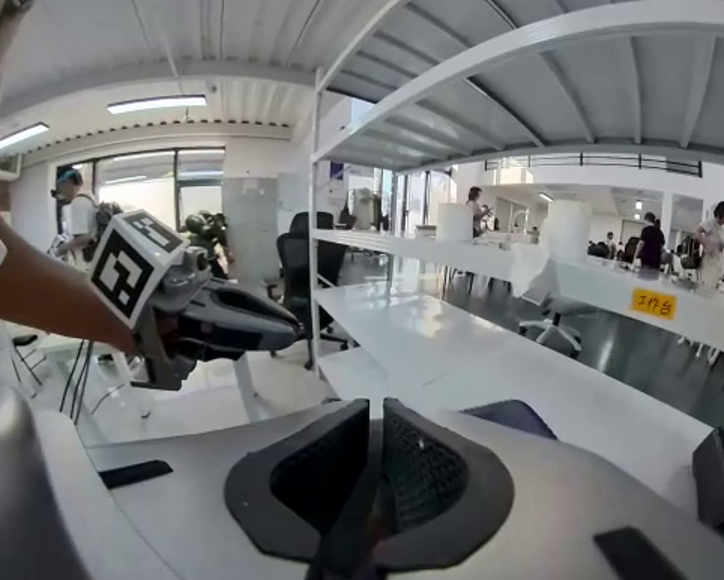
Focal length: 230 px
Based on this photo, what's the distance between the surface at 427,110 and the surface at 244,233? The real-world distance between the surface at 427,110 and the surface at 244,233 is approximately 3.80 metres.
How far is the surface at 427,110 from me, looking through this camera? Measured from the camera, the surface at 427,110 is 0.57 metres away.
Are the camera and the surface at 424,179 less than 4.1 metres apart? no
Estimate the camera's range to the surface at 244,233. Relative to the camera, the surface at 244,233 sits at a depth of 3.63 metres.
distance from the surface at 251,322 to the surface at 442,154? In the real scene, the surface at 251,322 and the surface at 442,154 are separated by 1.18 metres, point to point.
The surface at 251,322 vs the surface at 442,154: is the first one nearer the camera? yes
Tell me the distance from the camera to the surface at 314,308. The scene depth at the surface at 314,308 is 1.43 metres.
